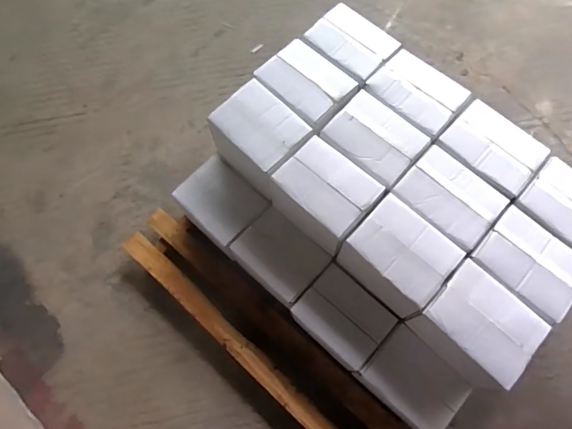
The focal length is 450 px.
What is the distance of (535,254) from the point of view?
3.321 ft

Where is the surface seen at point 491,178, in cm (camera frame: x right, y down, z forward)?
(48.9, -8.5, 107.5)

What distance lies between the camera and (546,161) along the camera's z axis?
3.542 ft

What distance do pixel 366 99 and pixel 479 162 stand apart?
317 millimetres

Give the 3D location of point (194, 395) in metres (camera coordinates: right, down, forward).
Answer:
(-0.273, 0.537, 1.336)

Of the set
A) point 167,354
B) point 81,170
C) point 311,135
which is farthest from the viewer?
point 81,170

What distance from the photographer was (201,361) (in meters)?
1.352

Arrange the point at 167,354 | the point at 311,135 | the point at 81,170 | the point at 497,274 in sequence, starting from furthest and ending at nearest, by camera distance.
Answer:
the point at 81,170 > the point at 167,354 > the point at 311,135 > the point at 497,274

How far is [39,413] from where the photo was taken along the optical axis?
4.429 feet

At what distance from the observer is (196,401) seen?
1.330 meters

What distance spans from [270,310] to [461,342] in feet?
1.837

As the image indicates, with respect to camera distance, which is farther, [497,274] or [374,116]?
[374,116]

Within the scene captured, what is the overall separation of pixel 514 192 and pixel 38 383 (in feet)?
4.773

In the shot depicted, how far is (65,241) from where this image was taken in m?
1.536

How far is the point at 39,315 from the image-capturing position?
139.0 cm

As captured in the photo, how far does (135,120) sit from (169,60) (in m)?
0.297

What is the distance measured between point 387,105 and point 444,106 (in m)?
0.145

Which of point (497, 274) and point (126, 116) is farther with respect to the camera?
point (126, 116)

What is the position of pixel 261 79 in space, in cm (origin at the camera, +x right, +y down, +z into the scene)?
(-6.2, -34.9, 116.2)

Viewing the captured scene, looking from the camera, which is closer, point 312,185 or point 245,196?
point 312,185

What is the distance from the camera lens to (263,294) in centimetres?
133.4

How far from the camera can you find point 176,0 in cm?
185.5

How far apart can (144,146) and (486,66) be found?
4.357 ft
